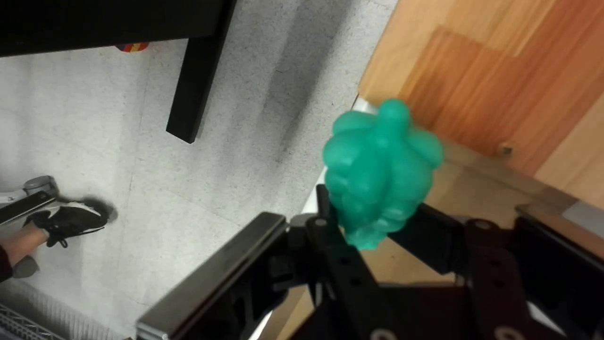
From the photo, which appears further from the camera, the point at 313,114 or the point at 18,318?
the point at 18,318

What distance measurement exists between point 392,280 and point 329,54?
1.743 feet

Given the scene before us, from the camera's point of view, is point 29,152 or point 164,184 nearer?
point 164,184

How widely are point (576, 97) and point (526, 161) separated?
0.091 feet

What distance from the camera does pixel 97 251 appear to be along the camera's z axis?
3.671 ft

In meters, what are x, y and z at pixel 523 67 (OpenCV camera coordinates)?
(0.079, -0.037, 0.124)

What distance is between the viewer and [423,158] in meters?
0.133

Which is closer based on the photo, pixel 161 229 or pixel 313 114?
pixel 313 114

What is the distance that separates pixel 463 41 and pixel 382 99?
0.114 ft

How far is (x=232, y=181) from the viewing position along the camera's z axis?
2.909 feet

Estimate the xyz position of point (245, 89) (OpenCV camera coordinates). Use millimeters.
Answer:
(-129, -181, 779)

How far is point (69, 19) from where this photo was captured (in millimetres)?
372

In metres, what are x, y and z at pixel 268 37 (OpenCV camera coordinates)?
(-0.072, -0.278, 0.721)

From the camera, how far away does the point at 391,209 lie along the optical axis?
133 millimetres

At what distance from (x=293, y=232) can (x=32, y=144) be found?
1.189m

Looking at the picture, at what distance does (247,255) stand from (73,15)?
0.404 metres

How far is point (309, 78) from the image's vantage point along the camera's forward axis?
73.4 centimetres

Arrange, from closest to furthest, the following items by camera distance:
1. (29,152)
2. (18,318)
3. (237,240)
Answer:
(237,240), (29,152), (18,318)

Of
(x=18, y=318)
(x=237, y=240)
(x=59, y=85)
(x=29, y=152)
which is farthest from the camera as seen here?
(x=18, y=318)

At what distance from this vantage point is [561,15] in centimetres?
11.4

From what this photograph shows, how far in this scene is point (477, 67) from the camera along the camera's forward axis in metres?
0.127

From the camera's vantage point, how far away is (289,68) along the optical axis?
0.736 metres

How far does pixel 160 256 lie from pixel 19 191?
0.454m
